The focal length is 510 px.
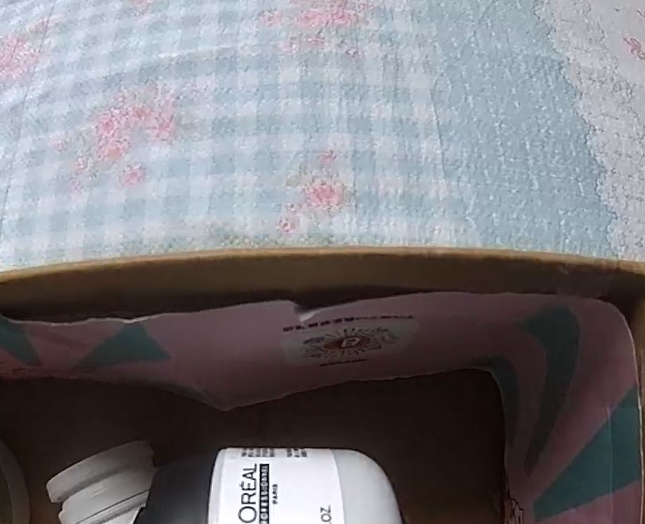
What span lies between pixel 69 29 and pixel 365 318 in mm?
248

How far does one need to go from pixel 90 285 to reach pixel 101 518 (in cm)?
8.1

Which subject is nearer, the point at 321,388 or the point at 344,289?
the point at 344,289

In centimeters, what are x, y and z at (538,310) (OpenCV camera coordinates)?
(4.3, 0.8, 9.4)

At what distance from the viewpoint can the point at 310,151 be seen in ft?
0.65

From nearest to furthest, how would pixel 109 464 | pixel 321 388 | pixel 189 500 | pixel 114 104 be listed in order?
1. pixel 189 500
2. pixel 109 464
3. pixel 321 388
4. pixel 114 104

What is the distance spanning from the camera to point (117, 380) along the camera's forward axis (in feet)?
0.50

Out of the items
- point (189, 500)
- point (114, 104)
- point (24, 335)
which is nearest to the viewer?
point (189, 500)

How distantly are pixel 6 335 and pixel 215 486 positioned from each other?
0.06 m

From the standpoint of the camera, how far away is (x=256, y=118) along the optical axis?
204 millimetres

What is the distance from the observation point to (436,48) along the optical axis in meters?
0.21

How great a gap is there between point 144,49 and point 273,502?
221mm

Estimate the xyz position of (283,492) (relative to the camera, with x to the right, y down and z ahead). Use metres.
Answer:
(-0.007, 0.040, 0.081)

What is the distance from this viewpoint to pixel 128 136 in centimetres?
20.6

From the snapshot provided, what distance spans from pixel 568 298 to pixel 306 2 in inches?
7.93

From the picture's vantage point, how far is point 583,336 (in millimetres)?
96

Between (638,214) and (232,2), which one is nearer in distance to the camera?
(638,214)

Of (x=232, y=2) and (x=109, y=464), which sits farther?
(x=232, y=2)

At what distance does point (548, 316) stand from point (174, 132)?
0.544ft

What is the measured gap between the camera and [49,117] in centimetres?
21.4

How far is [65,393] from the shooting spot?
165 mm

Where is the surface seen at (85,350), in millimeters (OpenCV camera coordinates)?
(-56, 19, 109)

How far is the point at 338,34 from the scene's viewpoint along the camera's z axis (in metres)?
0.22
